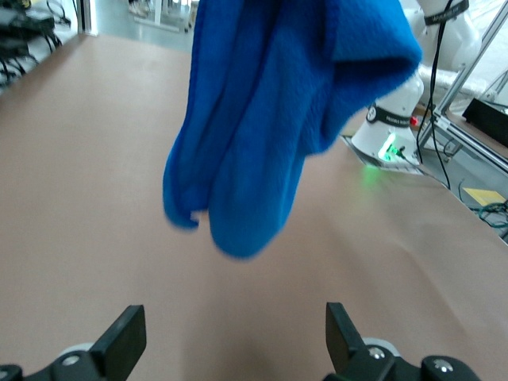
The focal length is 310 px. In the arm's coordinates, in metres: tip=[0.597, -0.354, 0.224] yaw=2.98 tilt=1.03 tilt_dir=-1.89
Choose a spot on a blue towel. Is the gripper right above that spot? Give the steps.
Blue towel: pixel (282, 69)
Going straight down, the gripper lands: below the image
Gap right in the image ≈ 0.001 m
Gap up in the image ≈ 0.086 m
Image right, in the arm's axes = (cos(yaw), sin(yaw)) = (cos(2.98), sin(2.98)) = (-0.987, 0.161)
Image up, in the arm's axes = (-sin(yaw), cos(yaw)) = (-0.161, -0.987)
Move = gap right × image right + gap up × image up = 0.001 × (-0.987, 0.161) + 0.086 × (-0.161, -0.987) = (-0.015, -0.085) m
Target = tip + move = (0.597, -0.354) + (-0.015, -0.085) = (0.582, -0.439) m
Distance to move = √((-0.015)² + (-0.085)²) = 0.086 m
Lined up (within 0.02 m)? 0.086 ≥ 0.02, so no
